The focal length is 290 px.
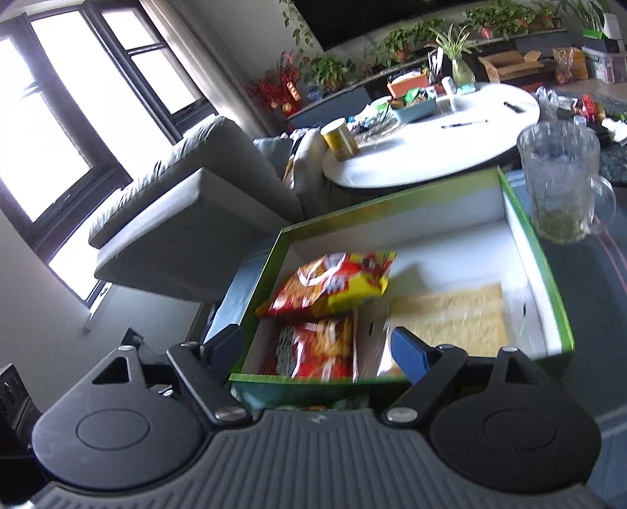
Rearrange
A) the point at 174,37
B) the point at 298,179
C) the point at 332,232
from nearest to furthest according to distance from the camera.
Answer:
1. the point at 332,232
2. the point at 298,179
3. the point at 174,37

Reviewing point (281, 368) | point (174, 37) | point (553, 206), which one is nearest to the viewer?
point (553, 206)

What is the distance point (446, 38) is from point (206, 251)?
1213mm

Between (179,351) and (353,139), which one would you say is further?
(353,139)

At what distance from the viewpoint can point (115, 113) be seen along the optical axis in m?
1.238

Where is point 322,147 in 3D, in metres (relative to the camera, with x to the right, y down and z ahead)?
(0.024, -0.404, 0.984)

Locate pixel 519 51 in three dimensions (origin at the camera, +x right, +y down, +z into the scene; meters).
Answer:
(1.570, -1.618, 1.375)

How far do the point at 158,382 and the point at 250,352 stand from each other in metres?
0.209

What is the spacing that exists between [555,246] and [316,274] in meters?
0.251

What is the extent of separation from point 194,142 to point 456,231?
511 millimetres

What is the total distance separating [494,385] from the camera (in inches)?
2.38

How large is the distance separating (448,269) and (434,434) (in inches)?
10.11

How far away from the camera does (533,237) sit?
17.1cm

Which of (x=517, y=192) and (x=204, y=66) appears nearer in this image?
(x=517, y=192)

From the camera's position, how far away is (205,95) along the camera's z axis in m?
1.889

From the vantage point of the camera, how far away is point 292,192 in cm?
73.5

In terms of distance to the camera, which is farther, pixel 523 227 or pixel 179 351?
pixel 523 227

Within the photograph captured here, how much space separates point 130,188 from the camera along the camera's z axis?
0.597m

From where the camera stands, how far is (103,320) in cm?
90.2

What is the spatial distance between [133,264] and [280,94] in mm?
1941

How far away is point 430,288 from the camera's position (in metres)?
0.273

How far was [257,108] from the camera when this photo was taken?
6.897 ft

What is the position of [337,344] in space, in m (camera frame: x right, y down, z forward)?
(0.019, 0.074, 0.251)
